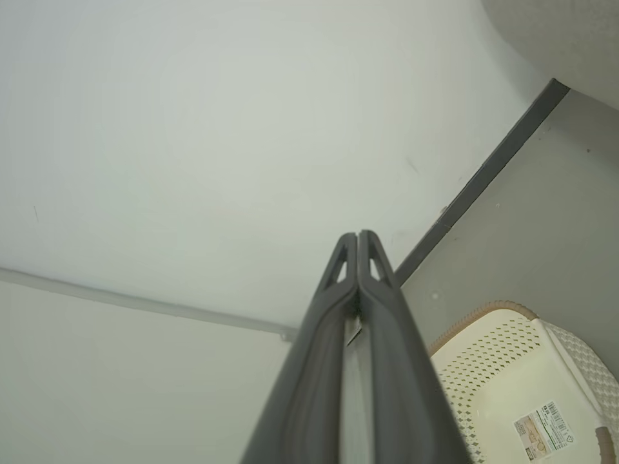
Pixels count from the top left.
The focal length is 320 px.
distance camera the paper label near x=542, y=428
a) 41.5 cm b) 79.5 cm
a
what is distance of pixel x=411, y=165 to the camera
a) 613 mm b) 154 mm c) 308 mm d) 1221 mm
a
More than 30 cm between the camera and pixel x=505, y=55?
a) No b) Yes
b
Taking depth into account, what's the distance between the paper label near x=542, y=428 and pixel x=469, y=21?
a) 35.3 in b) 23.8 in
b
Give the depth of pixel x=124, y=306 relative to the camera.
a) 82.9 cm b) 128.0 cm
a
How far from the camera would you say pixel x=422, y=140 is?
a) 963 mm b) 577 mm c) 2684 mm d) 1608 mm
b
